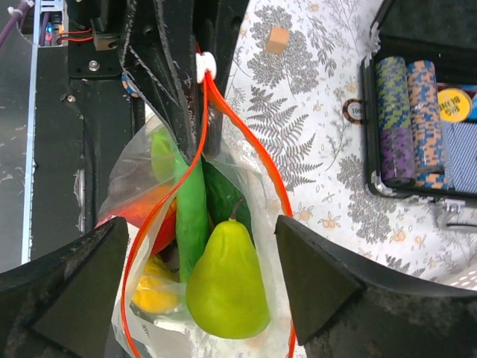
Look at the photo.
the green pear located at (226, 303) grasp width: 6 centimeters
